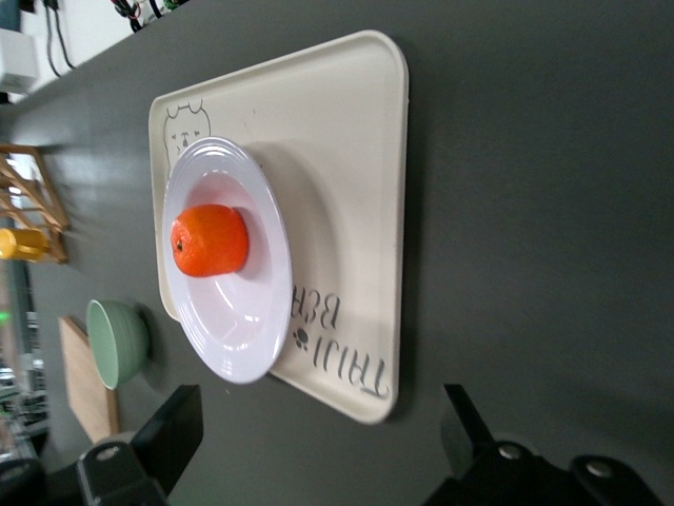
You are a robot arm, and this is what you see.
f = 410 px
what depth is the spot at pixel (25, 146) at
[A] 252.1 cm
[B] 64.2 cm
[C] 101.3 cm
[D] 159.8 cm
C
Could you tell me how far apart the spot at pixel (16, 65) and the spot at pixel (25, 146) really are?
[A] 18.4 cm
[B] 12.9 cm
A
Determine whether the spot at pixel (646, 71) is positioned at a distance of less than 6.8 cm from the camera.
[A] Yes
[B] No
B
